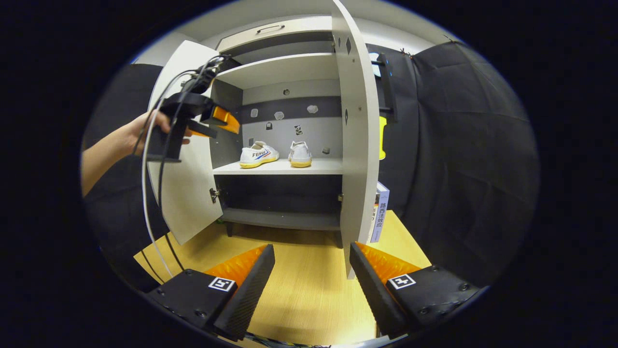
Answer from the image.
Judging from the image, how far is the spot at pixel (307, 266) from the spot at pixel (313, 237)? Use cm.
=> About 17.4 centimeters
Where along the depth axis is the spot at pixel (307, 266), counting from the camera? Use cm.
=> About 42.4 centimeters
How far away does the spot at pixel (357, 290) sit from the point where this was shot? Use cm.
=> About 30.3 centimeters
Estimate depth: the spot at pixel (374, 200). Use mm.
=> About 180 millimeters
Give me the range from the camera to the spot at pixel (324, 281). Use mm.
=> About 355 millimeters
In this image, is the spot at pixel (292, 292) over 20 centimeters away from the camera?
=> Yes
